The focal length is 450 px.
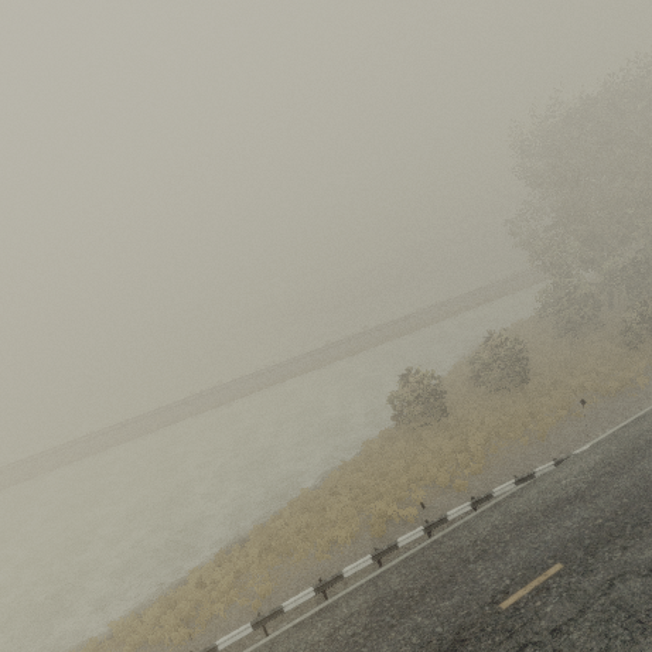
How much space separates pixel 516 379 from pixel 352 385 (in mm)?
14012

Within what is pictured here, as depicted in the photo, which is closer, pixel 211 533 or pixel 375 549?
pixel 375 549

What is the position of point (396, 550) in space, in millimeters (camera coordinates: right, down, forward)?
(2422, 7738, 14596)

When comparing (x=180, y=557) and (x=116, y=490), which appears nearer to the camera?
(x=180, y=557)

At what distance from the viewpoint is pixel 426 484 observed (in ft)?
59.3

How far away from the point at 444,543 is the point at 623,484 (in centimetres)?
623

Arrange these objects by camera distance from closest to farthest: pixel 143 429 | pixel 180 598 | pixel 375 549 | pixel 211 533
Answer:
pixel 375 549 < pixel 180 598 < pixel 211 533 < pixel 143 429

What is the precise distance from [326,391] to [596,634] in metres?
27.5

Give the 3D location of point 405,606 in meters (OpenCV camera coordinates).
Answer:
(2.24, 7.95, 11.89)

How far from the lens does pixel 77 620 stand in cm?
1656

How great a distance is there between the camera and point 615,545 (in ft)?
38.9

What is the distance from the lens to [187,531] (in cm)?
2089

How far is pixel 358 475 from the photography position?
1966 cm

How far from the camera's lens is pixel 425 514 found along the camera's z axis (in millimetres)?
16135

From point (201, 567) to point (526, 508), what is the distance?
41.0ft

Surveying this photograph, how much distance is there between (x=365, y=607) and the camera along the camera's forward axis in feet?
40.3

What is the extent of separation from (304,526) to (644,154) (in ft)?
97.3

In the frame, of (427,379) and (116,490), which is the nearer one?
(427,379)

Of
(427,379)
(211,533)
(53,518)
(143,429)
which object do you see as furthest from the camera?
(143,429)
